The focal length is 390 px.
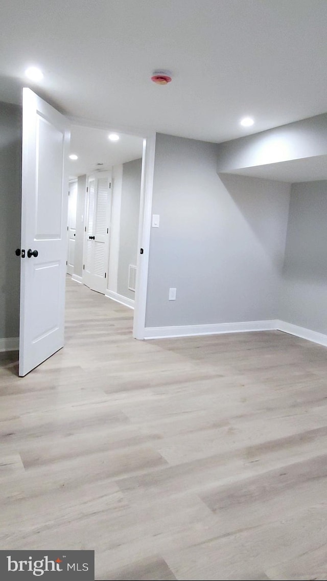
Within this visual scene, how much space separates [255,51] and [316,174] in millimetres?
2238

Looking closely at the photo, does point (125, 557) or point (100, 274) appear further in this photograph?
point (100, 274)

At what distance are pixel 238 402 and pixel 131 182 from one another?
4.00 meters

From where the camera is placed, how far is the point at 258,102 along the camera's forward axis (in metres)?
2.87

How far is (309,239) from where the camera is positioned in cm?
467

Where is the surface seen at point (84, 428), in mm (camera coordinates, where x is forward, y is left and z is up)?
(2275, 464, -805)

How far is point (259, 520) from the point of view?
162cm

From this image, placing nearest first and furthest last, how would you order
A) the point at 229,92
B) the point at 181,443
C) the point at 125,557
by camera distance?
the point at 125,557 < the point at 181,443 < the point at 229,92

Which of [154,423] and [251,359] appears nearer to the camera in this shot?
[154,423]

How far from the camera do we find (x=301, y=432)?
94.5 inches

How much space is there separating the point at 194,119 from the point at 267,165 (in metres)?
0.86

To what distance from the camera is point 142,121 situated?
3.61 metres

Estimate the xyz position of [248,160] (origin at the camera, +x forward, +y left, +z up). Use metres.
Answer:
(3.88, -0.85, 1.29)

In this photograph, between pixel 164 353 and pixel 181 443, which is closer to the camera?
pixel 181 443

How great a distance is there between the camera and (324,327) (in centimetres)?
449

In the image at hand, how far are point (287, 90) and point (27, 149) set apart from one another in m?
1.82

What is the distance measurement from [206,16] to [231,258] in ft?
9.93

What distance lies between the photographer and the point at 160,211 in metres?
4.12

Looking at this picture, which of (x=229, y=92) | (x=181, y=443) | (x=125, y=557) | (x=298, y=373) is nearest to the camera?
(x=125, y=557)

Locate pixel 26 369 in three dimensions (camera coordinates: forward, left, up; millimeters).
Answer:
(2953, 1037, -599)

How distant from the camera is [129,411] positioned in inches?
99.3

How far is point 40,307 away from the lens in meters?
3.12

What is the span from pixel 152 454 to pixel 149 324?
2.24 meters
